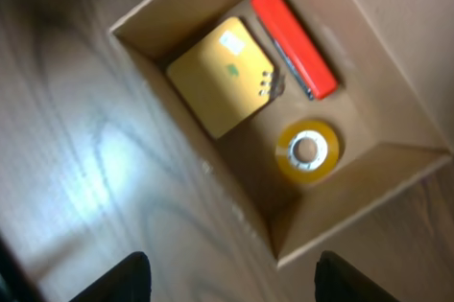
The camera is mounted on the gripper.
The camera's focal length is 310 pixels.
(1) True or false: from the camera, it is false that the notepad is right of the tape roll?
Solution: true
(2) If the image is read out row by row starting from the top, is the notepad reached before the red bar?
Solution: no
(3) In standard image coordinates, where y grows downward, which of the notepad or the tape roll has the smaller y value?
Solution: the notepad
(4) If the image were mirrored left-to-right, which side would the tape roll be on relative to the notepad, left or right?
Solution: left
